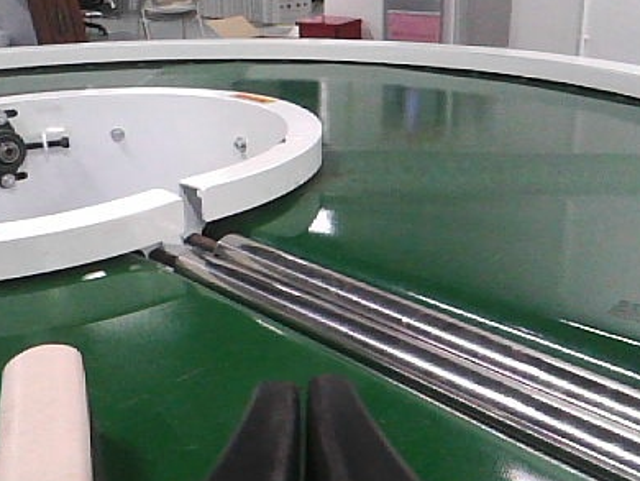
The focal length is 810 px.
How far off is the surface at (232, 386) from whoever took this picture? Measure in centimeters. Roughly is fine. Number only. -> 47
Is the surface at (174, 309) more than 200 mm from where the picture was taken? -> yes
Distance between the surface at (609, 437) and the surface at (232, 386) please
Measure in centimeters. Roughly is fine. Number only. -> 21
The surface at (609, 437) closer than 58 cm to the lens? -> yes
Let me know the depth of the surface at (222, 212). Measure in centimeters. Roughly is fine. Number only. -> 72
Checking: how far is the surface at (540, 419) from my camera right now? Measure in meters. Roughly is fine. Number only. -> 0.44
